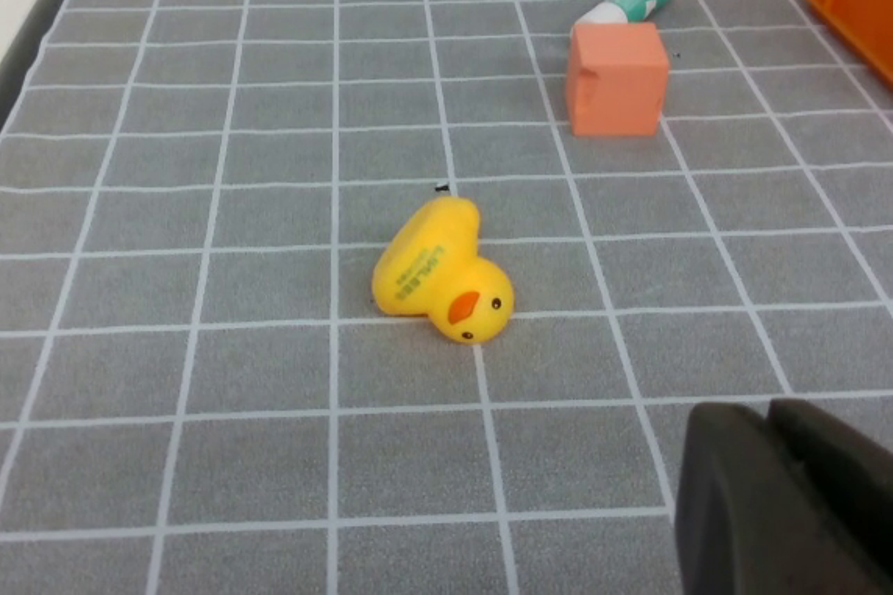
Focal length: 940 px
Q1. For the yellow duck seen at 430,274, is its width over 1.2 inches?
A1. Yes

